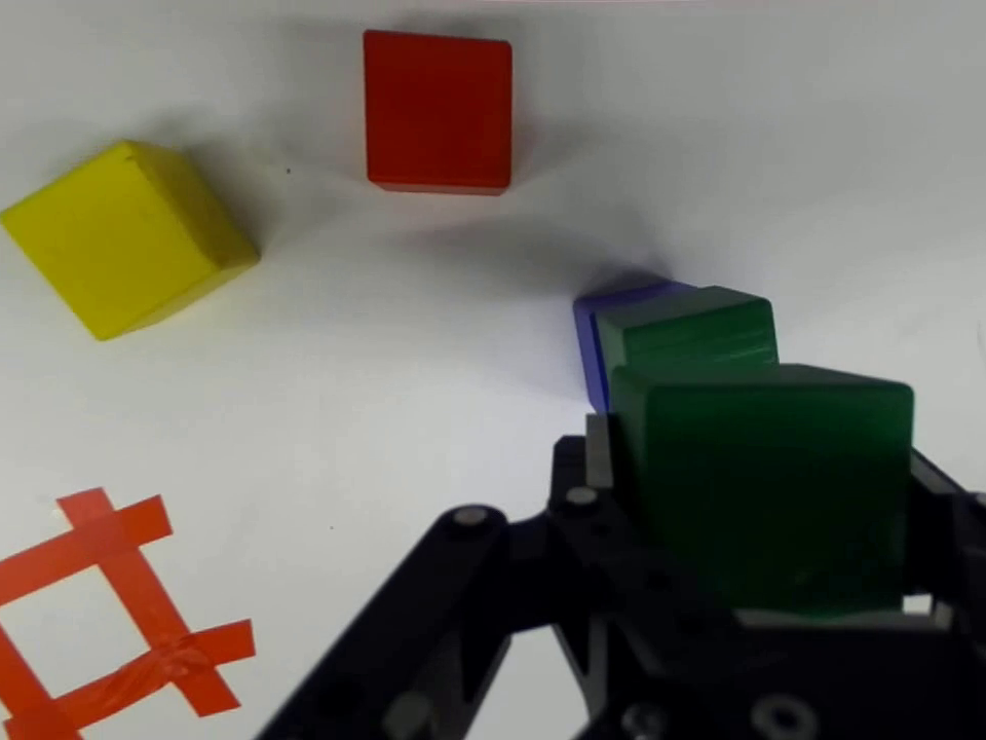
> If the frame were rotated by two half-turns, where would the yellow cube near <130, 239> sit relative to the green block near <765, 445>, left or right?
Left.
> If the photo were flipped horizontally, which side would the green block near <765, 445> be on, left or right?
Left.
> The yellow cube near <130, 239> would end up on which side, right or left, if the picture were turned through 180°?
Right.
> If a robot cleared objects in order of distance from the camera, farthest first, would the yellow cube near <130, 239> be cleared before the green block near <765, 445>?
Yes.
